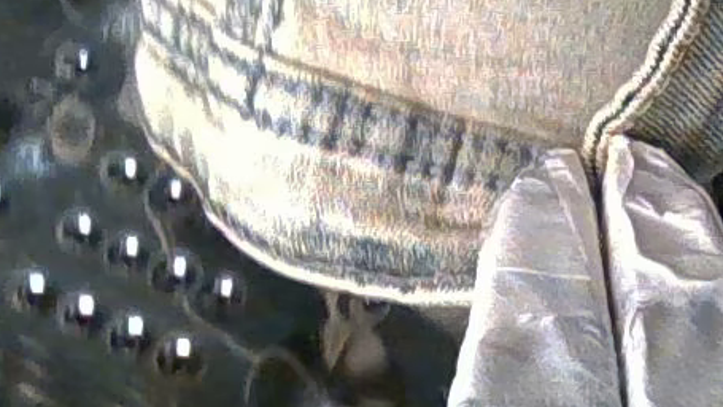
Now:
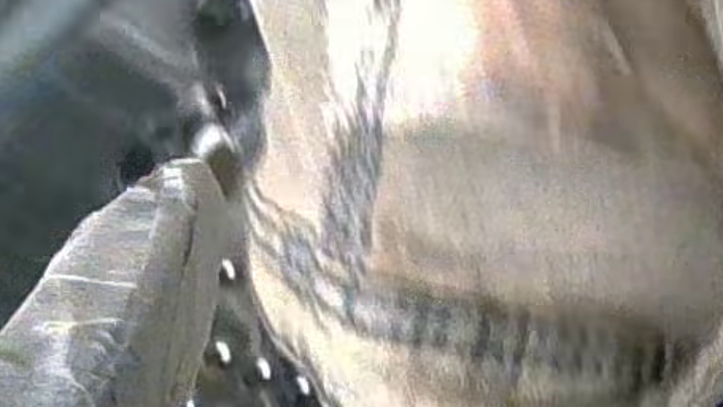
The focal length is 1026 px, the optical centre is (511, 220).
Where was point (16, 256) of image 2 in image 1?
out of view
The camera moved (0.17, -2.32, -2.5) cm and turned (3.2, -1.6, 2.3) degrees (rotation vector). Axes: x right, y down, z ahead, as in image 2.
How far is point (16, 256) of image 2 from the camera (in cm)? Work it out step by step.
In image 1: out of view, so can't triangulate
Depth by eye ≈ 24.5 cm
